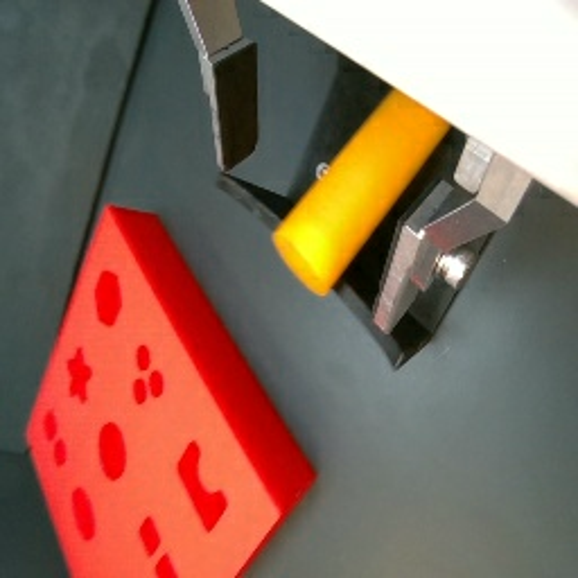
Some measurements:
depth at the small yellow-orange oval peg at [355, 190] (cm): 16.5
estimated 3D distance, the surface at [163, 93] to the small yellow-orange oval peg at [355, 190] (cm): 24.2
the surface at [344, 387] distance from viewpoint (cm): 23.6
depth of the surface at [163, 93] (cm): 32.8
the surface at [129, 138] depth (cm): 35.5
